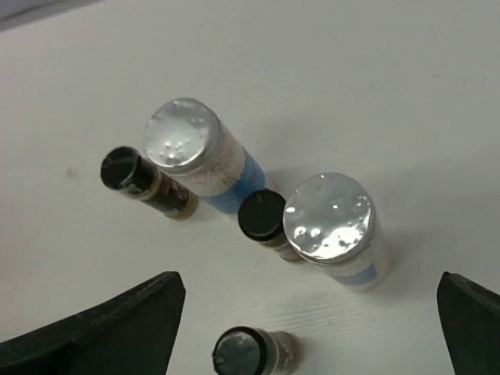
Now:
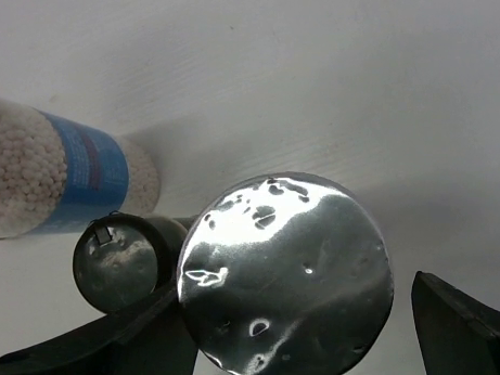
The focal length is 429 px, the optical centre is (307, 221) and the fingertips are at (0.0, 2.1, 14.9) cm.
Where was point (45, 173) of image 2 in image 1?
[236, 166]
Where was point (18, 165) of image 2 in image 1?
[227, 159]
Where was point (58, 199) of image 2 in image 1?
[236, 182]
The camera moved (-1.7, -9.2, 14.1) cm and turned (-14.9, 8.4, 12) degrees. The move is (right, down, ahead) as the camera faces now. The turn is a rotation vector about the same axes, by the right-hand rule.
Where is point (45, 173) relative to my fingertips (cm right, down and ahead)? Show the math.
Match in image 1: (236, 166)
Lens distortion: small
Without the rotation = (236, 166) rotated by (14.9, -8.4, -12) degrees = (139, 67)
Shift in y = 67 - 173 = -106 px
Pixels from centre = 67 - 221 = -154 px
Depth = (focal length * move down - pixels from centre * move ahead) / shift = (429 * (-9.2) - (-154) * 14.1) / (-106) = (-3946.8 - (-2171.4)) / (-106) = -1775.4 / (-106) = 16.7 cm
Right of the camera = (x - centre x) * depth / focal length = (45 - 307) * 16.7 / 429 = -10.2 cm
Down from the camera = (y - centre y) * depth / focal length = (173 - 221) * 16.7 / 429 = -1.9 cm
From the fingertips = (right, down, depth) - fingertips = (-10.2, -1.9, 16.7) - (0.0, 2.1, 14.9) = (-10.2, -4.0, 1.8) cm
Would the fingertips close on that exact spot? no
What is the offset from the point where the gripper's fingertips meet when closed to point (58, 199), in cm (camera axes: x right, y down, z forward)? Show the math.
Match in image 1: (236, 182)
Lens distortion: small
Without the rotation = (236, 182) rotated by (14.9, -8.4, -12) degrees = (144, 86)
Shift in y = 86 - 199 = -113 px
Pixels from centre = 86 - 221 = -135 px
Depth = (focal length * move down - pixels from centre * move ahead) / shift = (429 * (-9.2) - (-135) * 14.1) / (-113) = (-3946.8 - (-1903.5)) / (-113) = -2043.3 / (-113) = 18.1 cm
Right of the camera: about -10.7 cm
Down from the camera: about -0.9 cm
From the fingertips = (right, down, depth) - fingertips = (-10.7, -0.9, 18.1) - (0.0, 2.1, 14.9) = (-10.7, -3.0, 3.2) cm
Would the fingertips close on that exact spot? no
